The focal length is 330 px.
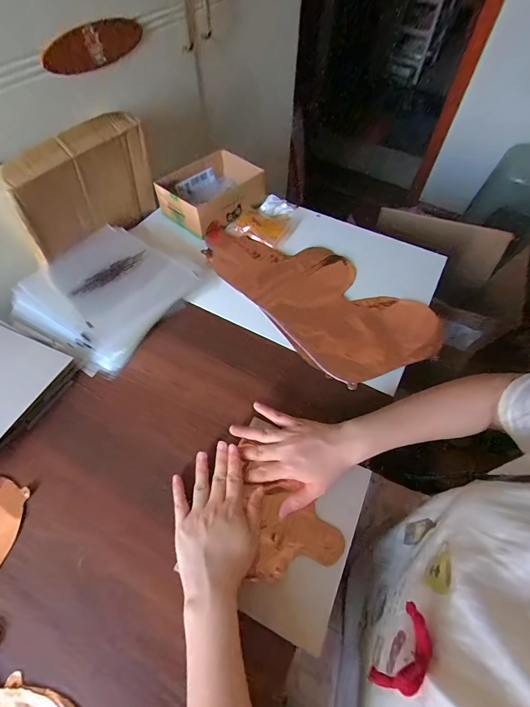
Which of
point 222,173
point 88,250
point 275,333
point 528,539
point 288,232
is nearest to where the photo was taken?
point 528,539

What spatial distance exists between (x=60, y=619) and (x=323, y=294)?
21.62 inches

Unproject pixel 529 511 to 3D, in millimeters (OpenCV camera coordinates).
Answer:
(198, 118, 250)

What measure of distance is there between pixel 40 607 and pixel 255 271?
525 mm

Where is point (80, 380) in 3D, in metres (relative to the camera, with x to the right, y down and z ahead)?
(-0.268, 0.039, 0.484)

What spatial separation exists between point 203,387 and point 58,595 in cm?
27.6

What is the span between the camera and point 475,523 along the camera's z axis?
272 mm

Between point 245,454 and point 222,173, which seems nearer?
point 245,454

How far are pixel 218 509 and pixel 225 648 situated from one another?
116mm

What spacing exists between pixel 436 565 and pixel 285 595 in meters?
0.155

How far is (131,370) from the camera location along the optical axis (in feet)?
1.624

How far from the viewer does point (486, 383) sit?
0.400 metres

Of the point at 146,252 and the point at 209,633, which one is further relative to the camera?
the point at 146,252

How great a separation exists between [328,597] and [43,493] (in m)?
0.345

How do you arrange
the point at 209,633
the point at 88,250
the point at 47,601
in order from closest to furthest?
the point at 209,633 < the point at 47,601 < the point at 88,250

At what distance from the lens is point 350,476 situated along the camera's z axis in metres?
0.413

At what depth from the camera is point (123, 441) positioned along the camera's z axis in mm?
437

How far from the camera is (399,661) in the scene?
0.794ft

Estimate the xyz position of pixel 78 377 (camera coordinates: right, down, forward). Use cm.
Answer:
(-27.2, 3.5, 48.6)

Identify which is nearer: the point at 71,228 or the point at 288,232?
the point at 71,228

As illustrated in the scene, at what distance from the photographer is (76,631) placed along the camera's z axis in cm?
32.7

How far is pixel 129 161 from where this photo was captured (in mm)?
585

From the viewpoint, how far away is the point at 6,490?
15.69 inches
